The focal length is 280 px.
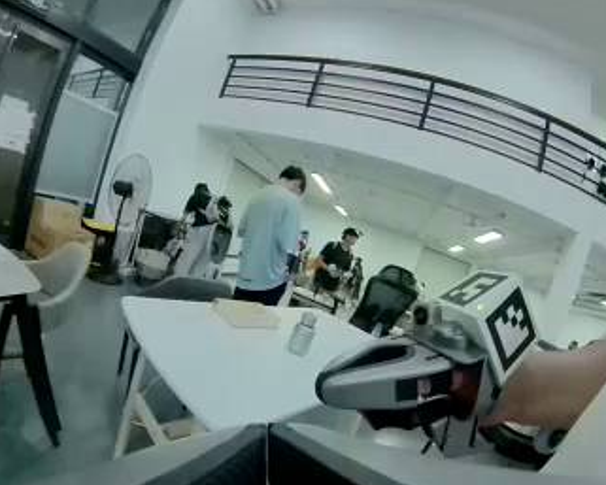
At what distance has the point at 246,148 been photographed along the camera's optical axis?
5220 millimetres

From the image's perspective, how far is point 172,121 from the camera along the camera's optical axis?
3698mm

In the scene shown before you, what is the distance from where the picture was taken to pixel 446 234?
17.214 ft

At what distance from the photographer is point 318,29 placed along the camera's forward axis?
3955 millimetres

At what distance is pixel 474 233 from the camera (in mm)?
4462

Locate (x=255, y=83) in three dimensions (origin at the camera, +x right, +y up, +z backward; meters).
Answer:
(-0.655, 2.416, -4.115)

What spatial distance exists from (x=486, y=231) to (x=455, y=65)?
7.846 feet

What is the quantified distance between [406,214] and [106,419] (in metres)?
5.496

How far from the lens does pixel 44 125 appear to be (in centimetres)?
233.0

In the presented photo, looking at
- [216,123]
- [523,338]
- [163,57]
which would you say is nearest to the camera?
[523,338]

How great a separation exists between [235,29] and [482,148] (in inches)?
157.12

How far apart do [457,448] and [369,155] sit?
11.981 ft

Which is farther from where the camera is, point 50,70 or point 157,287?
point 50,70

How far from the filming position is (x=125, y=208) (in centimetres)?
286.8

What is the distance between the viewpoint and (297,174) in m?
1.929

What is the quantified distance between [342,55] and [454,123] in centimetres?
176.6

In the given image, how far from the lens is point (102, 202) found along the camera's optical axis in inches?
126.56

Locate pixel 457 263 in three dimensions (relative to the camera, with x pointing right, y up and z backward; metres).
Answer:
(3.256, -0.358, -5.744)

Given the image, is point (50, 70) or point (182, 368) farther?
point (50, 70)

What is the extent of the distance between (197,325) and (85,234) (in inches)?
102.36

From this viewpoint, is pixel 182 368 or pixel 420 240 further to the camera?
pixel 420 240

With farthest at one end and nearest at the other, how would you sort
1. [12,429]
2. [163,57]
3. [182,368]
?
[163,57] → [12,429] → [182,368]

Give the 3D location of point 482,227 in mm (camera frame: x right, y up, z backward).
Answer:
(2731, 296, -4120)
